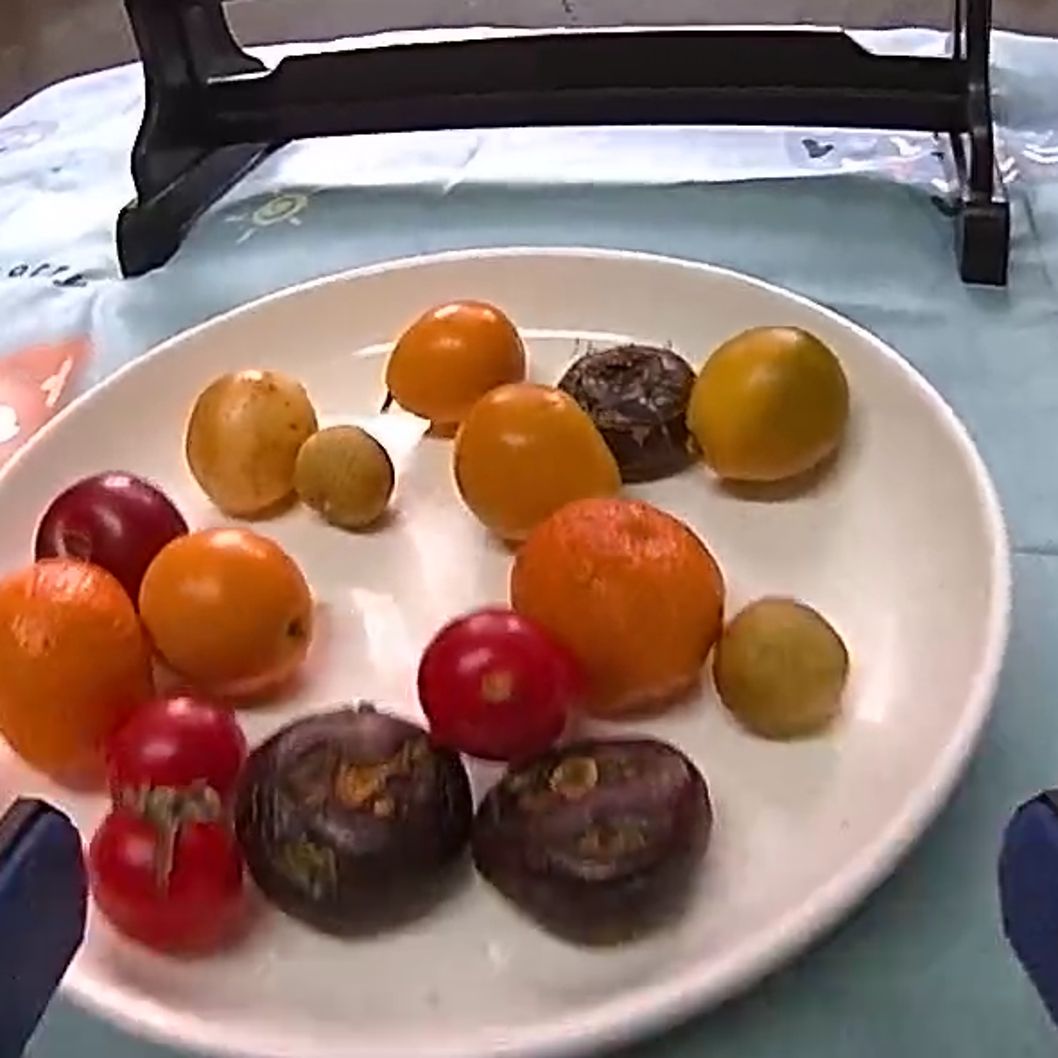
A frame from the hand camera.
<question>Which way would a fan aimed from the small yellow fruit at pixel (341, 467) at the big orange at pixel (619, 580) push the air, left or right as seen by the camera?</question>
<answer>Right.</answer>
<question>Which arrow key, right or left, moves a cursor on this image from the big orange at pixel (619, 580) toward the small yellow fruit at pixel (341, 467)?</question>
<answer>Left.</answer>
